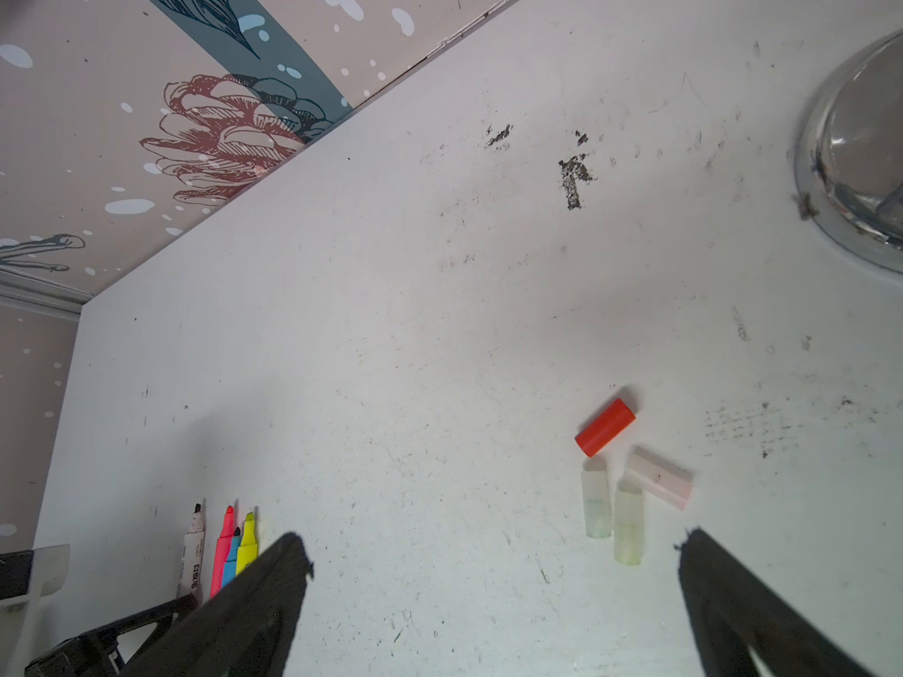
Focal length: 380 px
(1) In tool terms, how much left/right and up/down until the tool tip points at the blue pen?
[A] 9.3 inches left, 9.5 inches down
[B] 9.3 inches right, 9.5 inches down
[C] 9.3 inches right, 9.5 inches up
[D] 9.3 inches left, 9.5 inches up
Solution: A
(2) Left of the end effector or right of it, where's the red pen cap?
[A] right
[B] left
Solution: A
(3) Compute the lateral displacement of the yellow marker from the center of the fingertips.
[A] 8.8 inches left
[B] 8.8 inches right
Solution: A
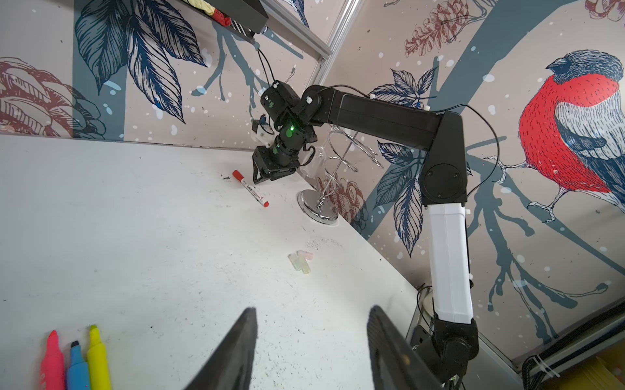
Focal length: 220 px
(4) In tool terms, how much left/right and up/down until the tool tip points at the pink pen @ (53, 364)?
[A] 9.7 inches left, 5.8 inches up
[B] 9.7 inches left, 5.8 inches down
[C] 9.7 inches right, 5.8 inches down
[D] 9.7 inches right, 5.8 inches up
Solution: B
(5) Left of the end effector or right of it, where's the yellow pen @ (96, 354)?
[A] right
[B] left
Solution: B
